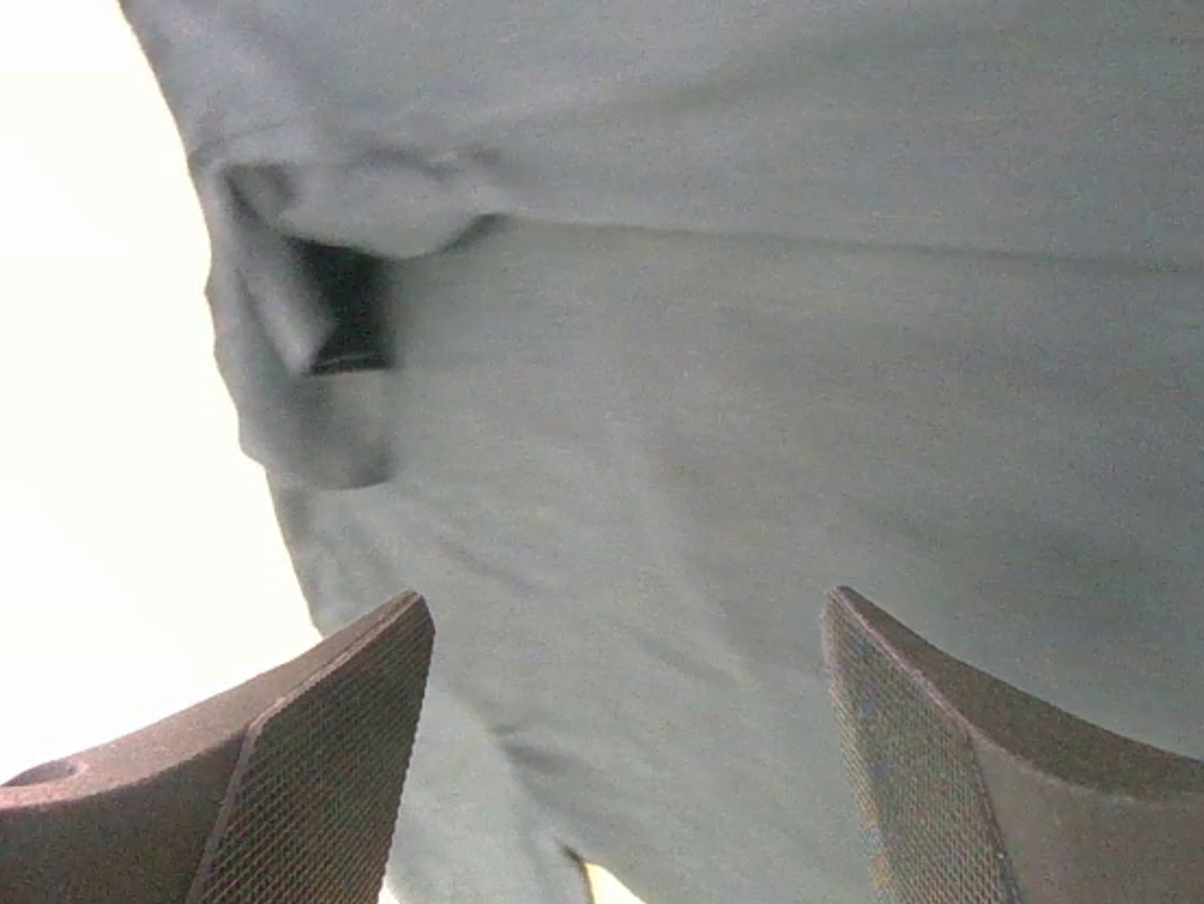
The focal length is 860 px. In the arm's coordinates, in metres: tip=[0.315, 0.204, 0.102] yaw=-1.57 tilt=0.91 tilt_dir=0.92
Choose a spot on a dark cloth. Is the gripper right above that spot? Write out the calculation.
Dark cloth: at (719, 295)
Going straight down, the gripper lands at: (867, 491)
Error right in the image ≈ -0.044 m
Error up in the image ≈ 0.040 m
Image right, in the arm's axes = (cos(yaw), sin(yaw)) = (cos(-1.57), sin(-1.57)) = (0.001, -1.000)
Image up, in the arm's axes = (-sin(yaw), cos(yaw)) = (1.000, 0.001)
Move = error right × image right + error up × image up = -0.044 × (0.001, -1.000) + 0.040 × (1.000, 0.001) = (0.040, 0.044) m
New position = tip + move = (0.315, 0.204) + (0.040, 0.044) = (0.355, 0.248) m
Distance to move = √(0.040² + 0.044²) = 0.059 m
Lined up (within 0.02 m)? 0.059 ≥ 0.02, so no
